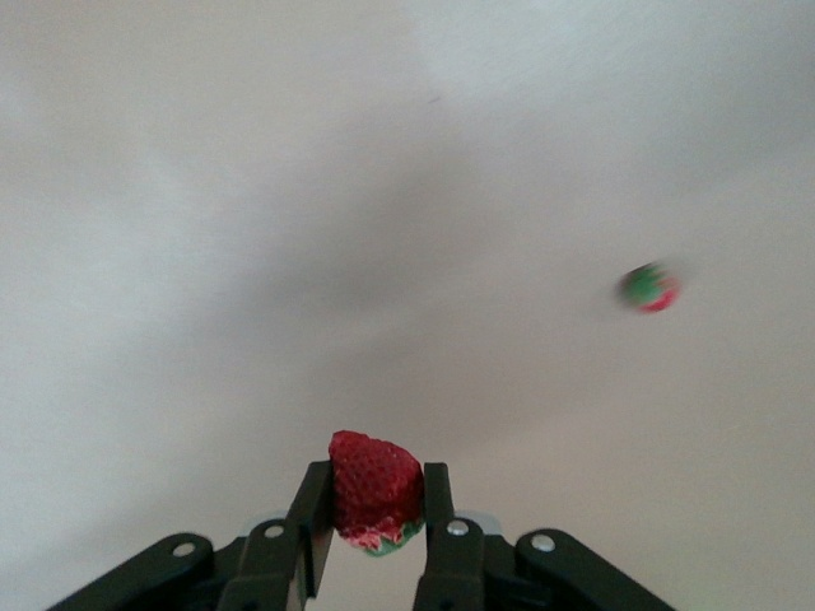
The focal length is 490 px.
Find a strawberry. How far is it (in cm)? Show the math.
Position in the image: (373, 477)
Endpoints: (374, 438), (382, 554)
Size in pixels = sqrt((382 - 374)**2 + (554 - 438)**2) = 116 px
Real size ~ 3.4 cm
Distance from the camera = focal length * real size / size in pixels = 490 * 3.4 / 116 = 14.4 cm
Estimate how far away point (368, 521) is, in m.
0.142
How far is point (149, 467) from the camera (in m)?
0.485
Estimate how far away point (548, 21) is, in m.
0.298
